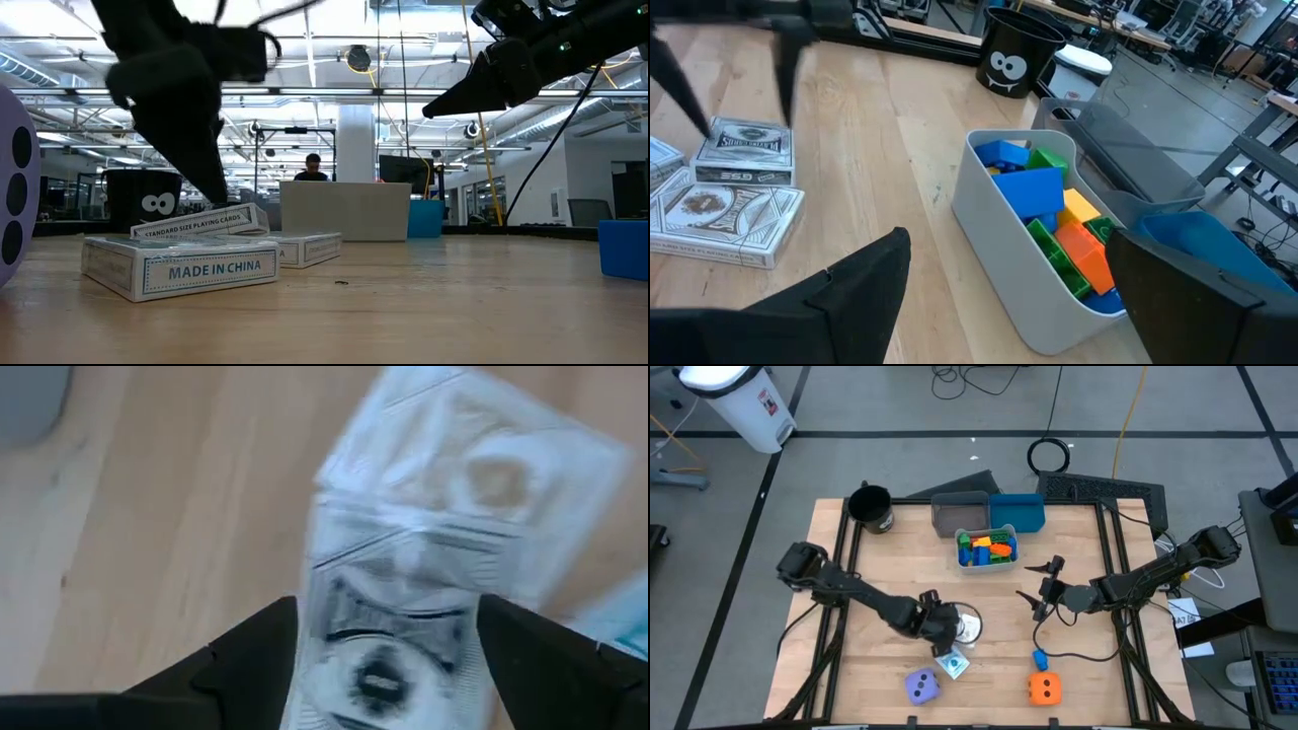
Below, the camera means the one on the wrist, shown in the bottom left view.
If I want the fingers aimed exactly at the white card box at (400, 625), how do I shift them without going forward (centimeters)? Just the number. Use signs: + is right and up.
[0.6, -1.2]
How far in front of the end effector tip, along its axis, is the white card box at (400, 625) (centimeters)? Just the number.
1.0
